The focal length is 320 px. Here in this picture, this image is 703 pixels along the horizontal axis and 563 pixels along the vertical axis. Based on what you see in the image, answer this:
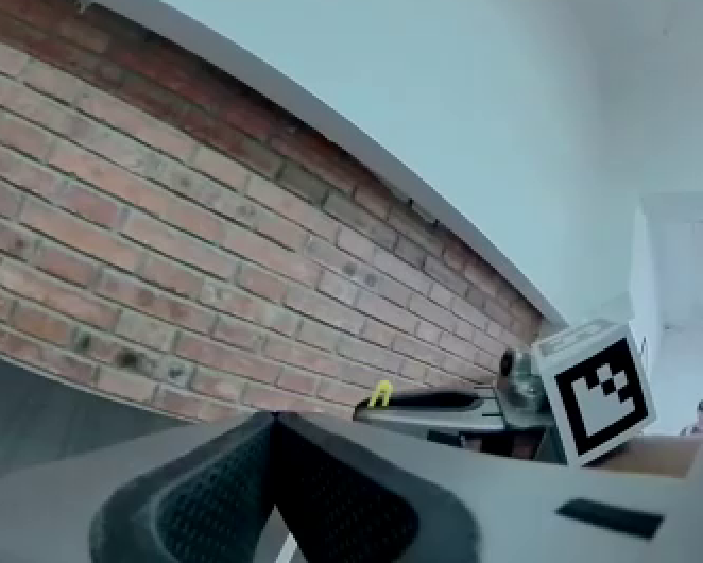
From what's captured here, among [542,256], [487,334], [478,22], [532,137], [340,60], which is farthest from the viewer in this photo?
[487,334]

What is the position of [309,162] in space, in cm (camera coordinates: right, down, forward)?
(-8.8, -26.5, 68.1)

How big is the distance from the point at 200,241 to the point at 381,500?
23.16 inches

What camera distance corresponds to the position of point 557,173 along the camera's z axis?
113.7cm

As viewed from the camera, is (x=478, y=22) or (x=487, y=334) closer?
(x=478, y=22)

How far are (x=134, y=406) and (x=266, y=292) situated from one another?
1.184 ft

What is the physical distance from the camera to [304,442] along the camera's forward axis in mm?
98

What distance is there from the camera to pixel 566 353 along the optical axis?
0.18 meters

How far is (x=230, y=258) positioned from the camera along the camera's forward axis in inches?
23.76

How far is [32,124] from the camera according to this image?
341 mm

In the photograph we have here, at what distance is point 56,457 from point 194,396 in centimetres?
31.3

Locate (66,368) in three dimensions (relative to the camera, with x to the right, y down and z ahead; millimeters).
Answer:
(-506, 175, 433)

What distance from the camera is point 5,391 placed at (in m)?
0.30

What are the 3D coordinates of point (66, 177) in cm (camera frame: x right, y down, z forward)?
(-48.4, -17.9, 39.6)

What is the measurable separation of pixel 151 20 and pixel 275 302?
0.61 meters

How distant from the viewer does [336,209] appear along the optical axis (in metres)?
0.74

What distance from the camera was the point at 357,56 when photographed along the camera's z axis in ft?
1.85

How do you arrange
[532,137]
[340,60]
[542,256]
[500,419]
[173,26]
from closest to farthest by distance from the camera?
[500,419] < [173,26] < [340,60] < [532,137] < [542,256]

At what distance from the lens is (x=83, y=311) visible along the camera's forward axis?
44.4 cm

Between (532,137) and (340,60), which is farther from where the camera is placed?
(532,137)

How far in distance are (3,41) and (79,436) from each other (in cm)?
72.7

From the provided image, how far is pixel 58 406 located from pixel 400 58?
0.96 metres
